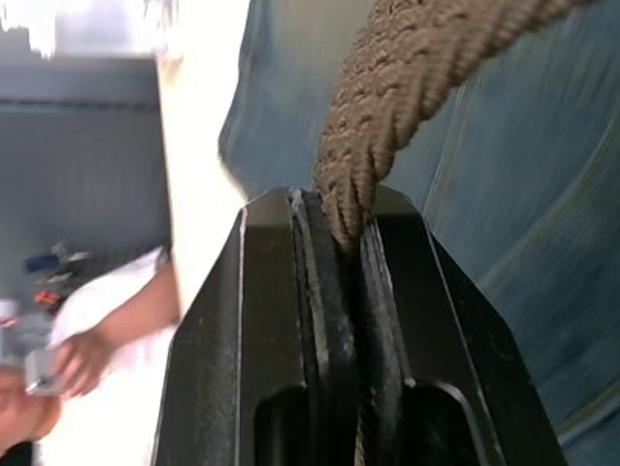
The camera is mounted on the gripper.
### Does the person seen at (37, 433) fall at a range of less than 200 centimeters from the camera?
yes

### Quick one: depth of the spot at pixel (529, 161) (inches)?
about 6.3 inches

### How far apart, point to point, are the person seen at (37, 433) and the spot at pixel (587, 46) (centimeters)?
about 111.5 centimeters

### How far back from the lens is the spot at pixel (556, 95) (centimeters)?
about 14.7 centimeters

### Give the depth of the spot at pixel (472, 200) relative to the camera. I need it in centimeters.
about 18.8 centimeters

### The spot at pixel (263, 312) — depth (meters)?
about 0.061 meters

